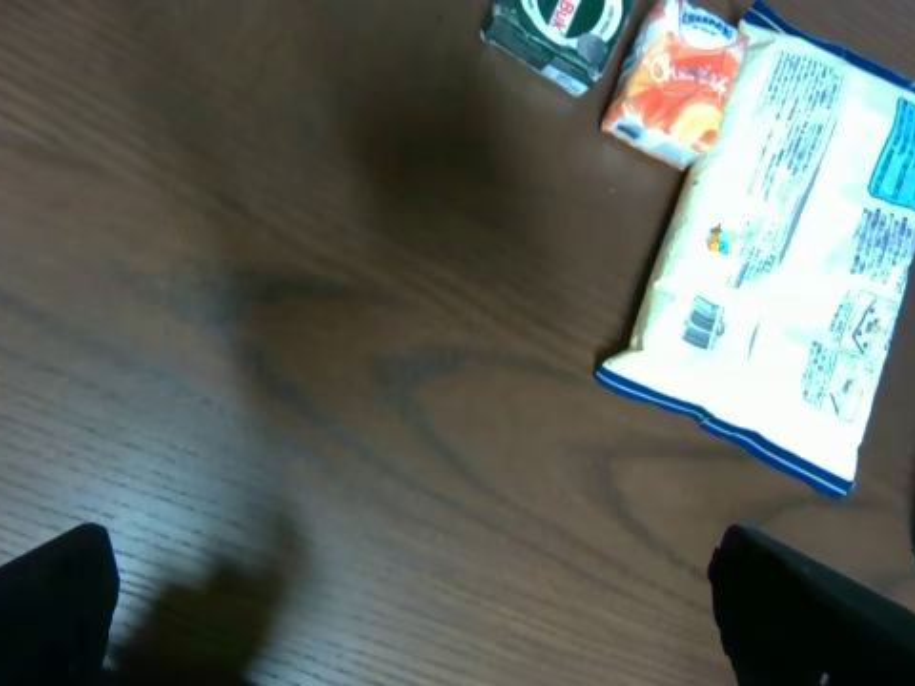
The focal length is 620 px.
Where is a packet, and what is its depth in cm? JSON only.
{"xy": [685, 58], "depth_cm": 30.1}
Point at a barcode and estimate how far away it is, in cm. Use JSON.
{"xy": [702, 326], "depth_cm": 29.5}
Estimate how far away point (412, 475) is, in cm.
28.7
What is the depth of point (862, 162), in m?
0.303
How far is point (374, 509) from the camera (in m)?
0.282
